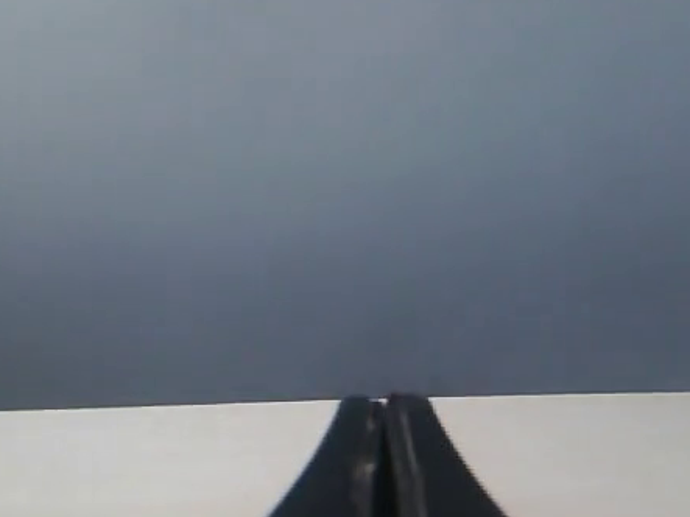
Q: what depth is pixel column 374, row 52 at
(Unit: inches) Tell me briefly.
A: In this image, the depth of pixel column 374, row 52 is roughly 35.3 in.
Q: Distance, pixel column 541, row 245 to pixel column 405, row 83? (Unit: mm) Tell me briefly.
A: As the crow flies, pixel column 541, row 245 to pixel column 405, row 83 is 272 mm.
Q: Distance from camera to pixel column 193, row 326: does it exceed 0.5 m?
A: Yep
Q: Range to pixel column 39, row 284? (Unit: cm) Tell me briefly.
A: Measured from the camera, pixel column 39, row 284 is 98.2 cm away.
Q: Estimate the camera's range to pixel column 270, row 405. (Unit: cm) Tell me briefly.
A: Pixel column 270, row 405 appears at a camera distance of 72.0 cm.
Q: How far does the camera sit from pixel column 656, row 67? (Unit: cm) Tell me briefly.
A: From the viewpoint of this photo, pixel column 656, row 67 is 90.5 cm away.
